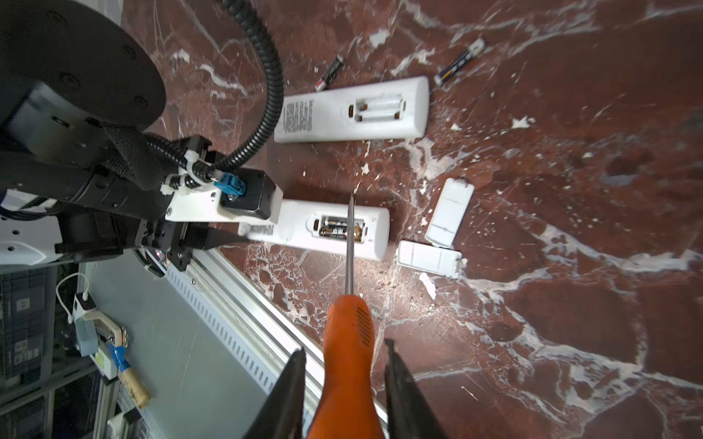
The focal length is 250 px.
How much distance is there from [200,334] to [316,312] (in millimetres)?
266

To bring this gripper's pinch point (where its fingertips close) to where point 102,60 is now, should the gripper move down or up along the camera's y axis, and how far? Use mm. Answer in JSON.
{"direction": "up", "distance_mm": 127}

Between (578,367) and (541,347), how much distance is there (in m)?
0.03

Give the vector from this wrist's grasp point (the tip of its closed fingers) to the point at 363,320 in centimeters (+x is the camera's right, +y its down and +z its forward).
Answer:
(0.9, -1.4, 0.3)

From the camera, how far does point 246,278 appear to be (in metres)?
0.38

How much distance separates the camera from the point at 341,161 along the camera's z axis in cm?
28.7

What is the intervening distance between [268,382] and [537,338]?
0.35 m

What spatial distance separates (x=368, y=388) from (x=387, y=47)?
0.916 feet

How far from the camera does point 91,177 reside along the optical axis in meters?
0.17

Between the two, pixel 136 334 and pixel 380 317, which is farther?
pixel 136 334

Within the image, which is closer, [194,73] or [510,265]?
[510,265]

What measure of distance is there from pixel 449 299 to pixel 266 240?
8.01 inches

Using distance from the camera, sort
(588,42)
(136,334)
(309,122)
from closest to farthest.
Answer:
(588,42) < (309,122) < (136,334)

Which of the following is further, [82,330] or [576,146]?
[82,330]

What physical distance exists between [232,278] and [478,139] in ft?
1.24

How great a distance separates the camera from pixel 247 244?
1.225ft

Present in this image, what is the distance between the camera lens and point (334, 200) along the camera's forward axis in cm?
29.6

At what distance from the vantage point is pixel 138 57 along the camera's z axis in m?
0.14

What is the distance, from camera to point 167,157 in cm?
16.8

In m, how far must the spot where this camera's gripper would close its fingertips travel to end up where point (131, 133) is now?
0.15

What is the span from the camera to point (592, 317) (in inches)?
7.75

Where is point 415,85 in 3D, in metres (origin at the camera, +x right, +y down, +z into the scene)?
(0.065, -0.114, 0.221)

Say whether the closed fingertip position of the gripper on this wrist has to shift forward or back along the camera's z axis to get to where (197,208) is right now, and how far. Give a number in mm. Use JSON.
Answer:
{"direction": "forward", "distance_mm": 101}

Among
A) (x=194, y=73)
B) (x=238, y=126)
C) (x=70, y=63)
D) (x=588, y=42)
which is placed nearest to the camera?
(x=70, y=63)

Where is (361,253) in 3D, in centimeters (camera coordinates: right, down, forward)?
(1.8, 2.8, 23.4)

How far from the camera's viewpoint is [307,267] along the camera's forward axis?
324 millimetres

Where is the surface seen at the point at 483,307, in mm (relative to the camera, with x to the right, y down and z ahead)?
(132, 76, 233)
